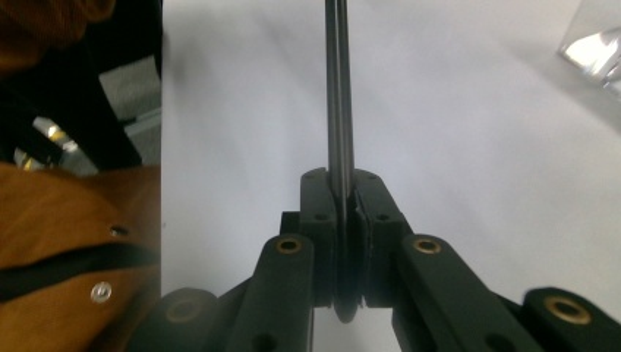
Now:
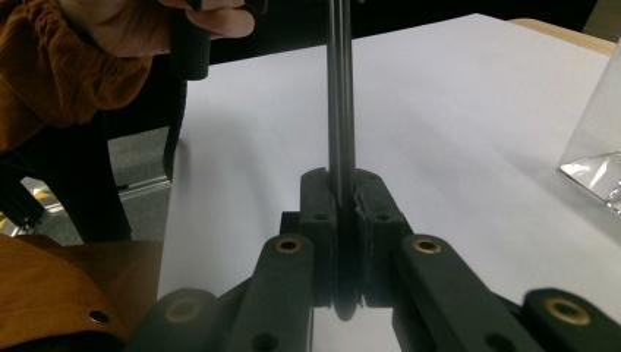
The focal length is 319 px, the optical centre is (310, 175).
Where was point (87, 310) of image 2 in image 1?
[108, 226]
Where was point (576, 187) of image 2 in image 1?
[573, 69]
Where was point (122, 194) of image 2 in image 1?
[130, 127]
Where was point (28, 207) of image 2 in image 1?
[47, 147]
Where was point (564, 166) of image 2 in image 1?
[565, 47]
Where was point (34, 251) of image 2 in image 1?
[49, 179]
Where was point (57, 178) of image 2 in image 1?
[57, 112]
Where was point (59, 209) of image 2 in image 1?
[75, 147]
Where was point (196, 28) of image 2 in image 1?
out of view
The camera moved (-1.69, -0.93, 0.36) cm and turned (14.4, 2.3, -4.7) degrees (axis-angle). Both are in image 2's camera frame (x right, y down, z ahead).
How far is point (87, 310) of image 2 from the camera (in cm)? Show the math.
Same point in image 1: (108, 226)
Lens distortion: small
Without the rotation = (108, 226) rotated by (-14.4, -2.3, 4.7) degrees = (67, 297)
Disparity in x = 67 - 87 = -20 px
Pixels from centre = 67 - 310 = -243 px
Depth = (focal length × move right - pixels from centre × move ahead) / disparity = (319 × (-1.69) - (-243) × 0.36) / (-20) = (-539.11 - (-87.48)) / (-20) = -451.63 / (-20) = 22.6 cm
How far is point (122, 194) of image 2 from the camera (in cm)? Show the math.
Same point in image 1: (130, 127)
Lens distortion: small
Without the rotation = (130, 127) rotated by (-14.4, -2.3, 4.7) degrees = (116, 192)
Disparity in x = 116 - 122 = -6 px, too small to triangulate
Depth by eye ≈ 135.7 cm
